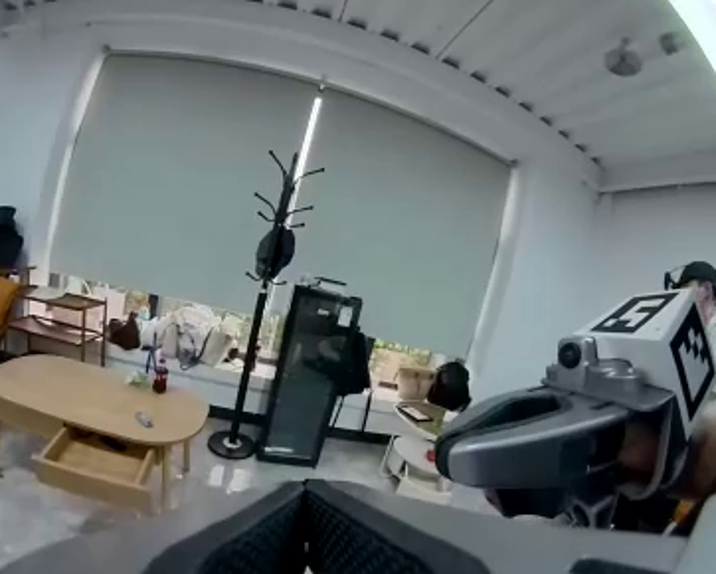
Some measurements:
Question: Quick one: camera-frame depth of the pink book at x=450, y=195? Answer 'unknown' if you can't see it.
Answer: unknown

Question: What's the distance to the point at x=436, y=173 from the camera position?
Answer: 2.37 m.

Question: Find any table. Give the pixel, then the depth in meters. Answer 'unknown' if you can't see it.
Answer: x=86, y=398, 0.81 m

